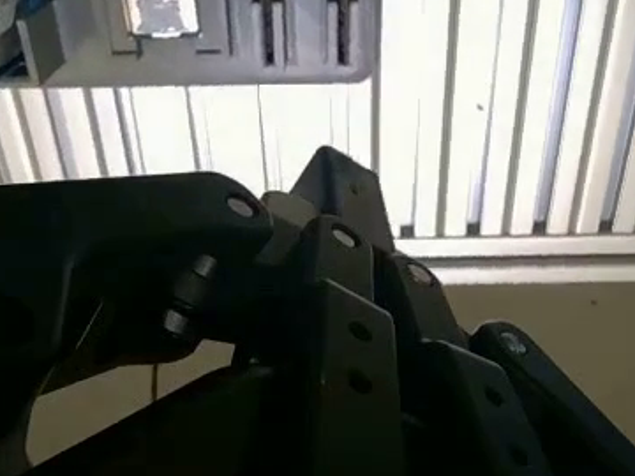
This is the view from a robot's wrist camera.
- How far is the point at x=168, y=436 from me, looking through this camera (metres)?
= 0.073
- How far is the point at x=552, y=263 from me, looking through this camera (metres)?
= 0.430
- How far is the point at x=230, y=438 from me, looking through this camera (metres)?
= 0.077
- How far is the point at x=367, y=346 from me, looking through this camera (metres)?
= 0.089
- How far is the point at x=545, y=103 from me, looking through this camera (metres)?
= 0.375
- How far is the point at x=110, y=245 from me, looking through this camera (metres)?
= 0.089
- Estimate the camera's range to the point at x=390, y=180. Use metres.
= 0.403
